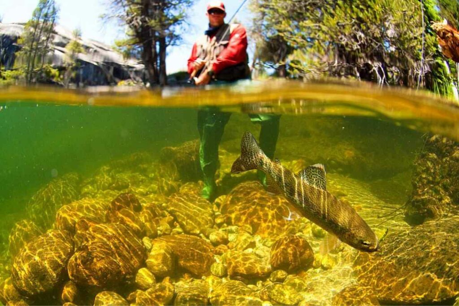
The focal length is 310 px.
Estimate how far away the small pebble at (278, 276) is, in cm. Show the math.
Endpoints: (269, 276), (287, 276)
Actual size ≈ 34.7 cm
Size in pixels = 287 - 269 = 18 px
Depth = focal length × actual size / size in pixels = 310 × 34.7 / 18 = 597.6 cm
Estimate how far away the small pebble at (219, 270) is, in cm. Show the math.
Endpoints: (210, 269), (227, 269)
Actual size ≈ 33.2 cm
Size in pixels = 227 - 210 = 17 px
Depth = focal length × actual size / size in pixels = 310 × 33.2 / 17 = 605.4 cm
